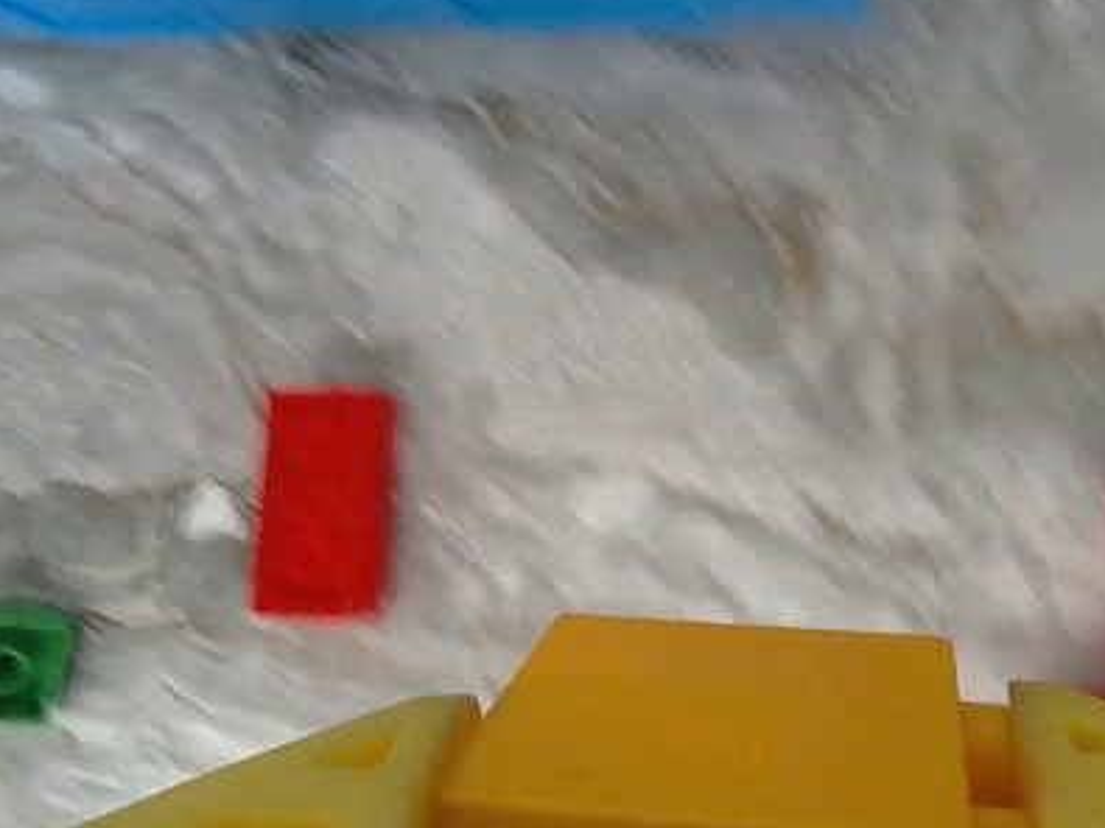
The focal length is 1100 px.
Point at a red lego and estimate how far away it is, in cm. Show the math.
Pixel: (323, 549)
Endpoints: (317, 616), (335, 390)
Span in pixels = √((335 − 317)² + (616 − 390)²) = 227 px
Physical span ≈ 6.2 cm
Depth = focal length × physical span ÷ span in pixels = 1100 × 6.2 ÷ 227 = 30.0 cm
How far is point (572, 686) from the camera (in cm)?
8.1
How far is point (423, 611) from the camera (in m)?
0.31
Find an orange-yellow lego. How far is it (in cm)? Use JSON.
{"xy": [695, 815], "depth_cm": 6.7}
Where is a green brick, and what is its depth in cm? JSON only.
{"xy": [12, 647], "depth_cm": 33.1}
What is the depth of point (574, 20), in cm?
30.6
